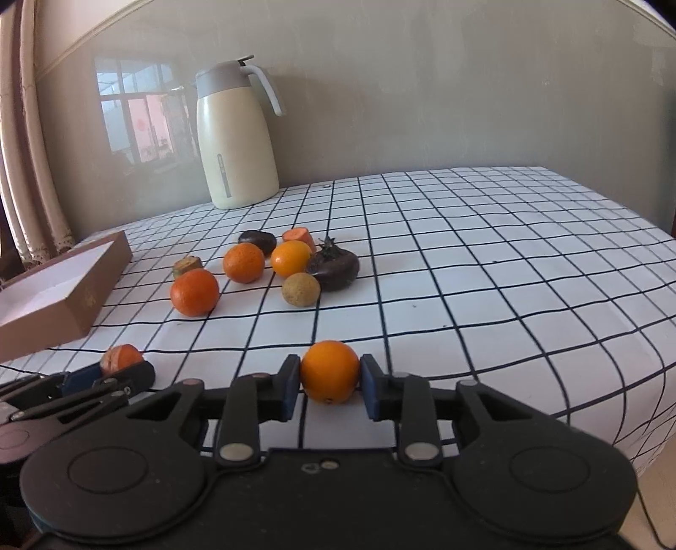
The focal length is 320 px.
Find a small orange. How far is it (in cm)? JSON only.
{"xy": [330, 371], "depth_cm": 12.8}
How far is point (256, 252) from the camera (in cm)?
27.9
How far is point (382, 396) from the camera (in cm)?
9.6
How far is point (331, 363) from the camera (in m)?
0.130
